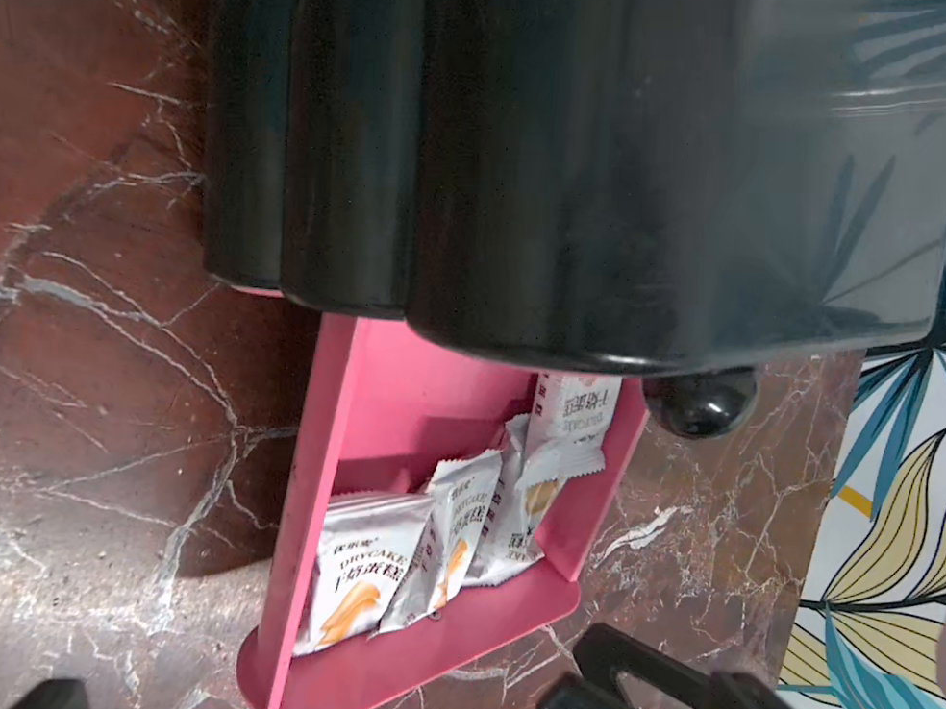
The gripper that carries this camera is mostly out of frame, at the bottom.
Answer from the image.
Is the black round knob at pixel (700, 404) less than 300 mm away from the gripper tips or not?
Yep.
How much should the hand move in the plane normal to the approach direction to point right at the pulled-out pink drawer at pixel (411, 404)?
Go 0.7 cm right and 4.5 cm down.
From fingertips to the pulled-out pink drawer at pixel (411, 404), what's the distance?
I estimate 15.5 cm.
